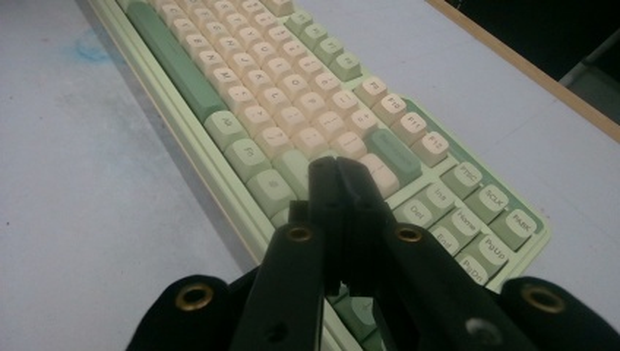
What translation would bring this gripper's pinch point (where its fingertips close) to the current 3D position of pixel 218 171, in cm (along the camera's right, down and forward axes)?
(-5.7, -0.8, 5.5)

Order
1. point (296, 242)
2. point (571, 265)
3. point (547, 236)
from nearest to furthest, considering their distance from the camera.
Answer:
point (296, 242), point (547, 236), point (571, 265)

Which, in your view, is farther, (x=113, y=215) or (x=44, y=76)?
(x=44, y=76)

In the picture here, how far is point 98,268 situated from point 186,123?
8.5cm

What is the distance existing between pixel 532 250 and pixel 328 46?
18.6cm

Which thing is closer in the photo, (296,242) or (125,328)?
(296,242)

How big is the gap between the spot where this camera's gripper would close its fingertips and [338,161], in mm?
13

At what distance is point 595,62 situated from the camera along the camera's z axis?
1251 mm

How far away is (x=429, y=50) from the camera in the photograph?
0.35 meters

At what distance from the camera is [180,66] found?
0.20 metres

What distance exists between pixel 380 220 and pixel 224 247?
0.11m

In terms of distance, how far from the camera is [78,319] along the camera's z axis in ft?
0.43

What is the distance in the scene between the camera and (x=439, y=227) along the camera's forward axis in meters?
0.17

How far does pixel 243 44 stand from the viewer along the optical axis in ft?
0.74

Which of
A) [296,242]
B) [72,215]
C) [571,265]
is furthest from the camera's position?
[571,265]

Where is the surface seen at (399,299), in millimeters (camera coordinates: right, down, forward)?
(19, 25, 65)

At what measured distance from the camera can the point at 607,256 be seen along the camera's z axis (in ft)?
0.76

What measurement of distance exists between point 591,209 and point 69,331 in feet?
1.17

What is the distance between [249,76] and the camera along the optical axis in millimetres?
203

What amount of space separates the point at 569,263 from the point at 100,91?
33.7 cm

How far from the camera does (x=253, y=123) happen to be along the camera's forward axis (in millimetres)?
180

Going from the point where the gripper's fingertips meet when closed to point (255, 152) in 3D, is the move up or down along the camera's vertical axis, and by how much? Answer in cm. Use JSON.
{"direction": "up", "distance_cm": 1.8}

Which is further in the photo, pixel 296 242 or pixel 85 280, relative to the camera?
pixel 85 280

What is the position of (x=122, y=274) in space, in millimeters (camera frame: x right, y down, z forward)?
(-86, 46, 146)

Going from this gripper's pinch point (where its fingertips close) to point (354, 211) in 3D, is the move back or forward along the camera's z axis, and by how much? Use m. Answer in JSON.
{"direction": "back", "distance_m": 0.031}

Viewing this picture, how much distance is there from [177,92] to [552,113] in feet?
1.21

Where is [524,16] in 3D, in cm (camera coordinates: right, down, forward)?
(98.7, -72.7, 144.7)
